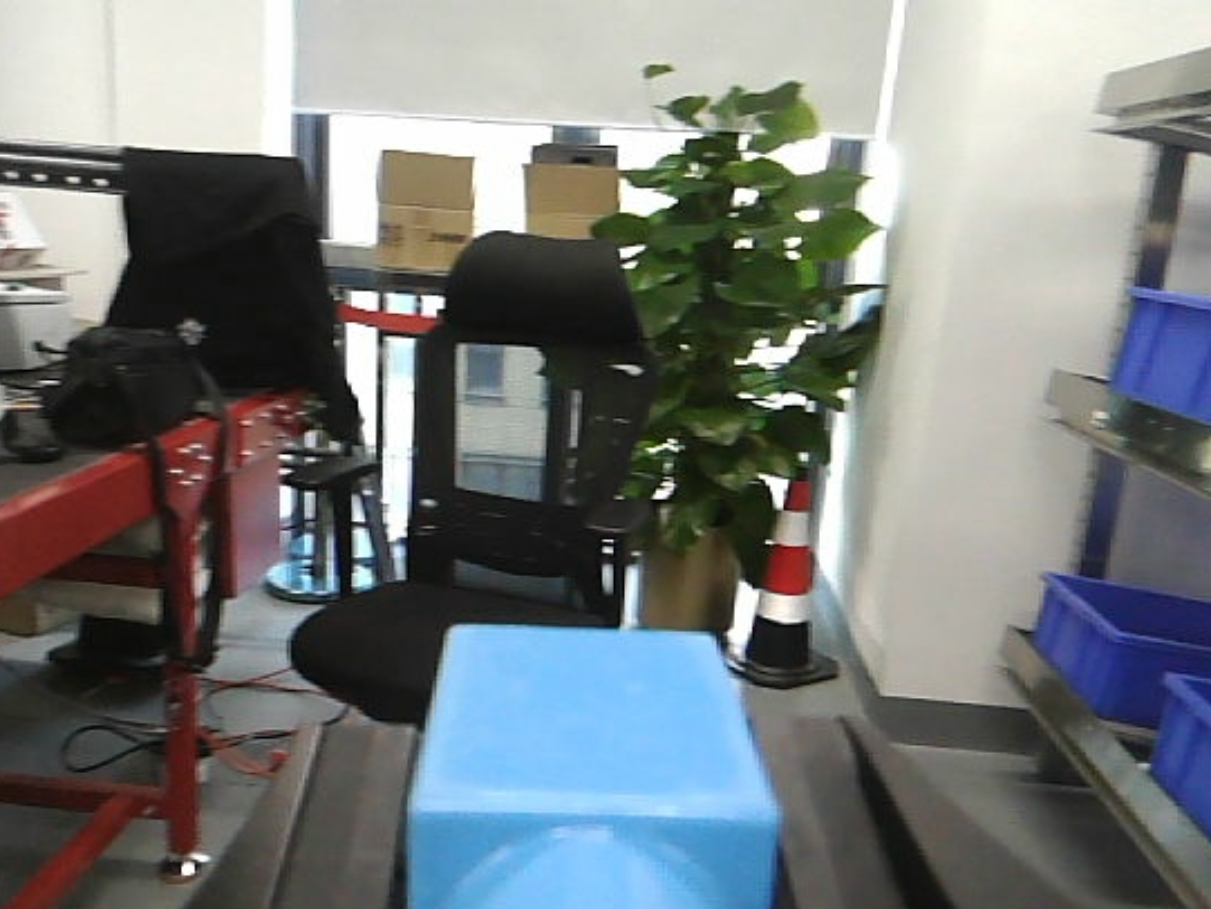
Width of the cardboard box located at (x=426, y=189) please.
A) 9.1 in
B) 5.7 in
A) 9.1 in
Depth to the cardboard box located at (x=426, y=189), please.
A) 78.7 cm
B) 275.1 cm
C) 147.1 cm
B) 275.1 cm
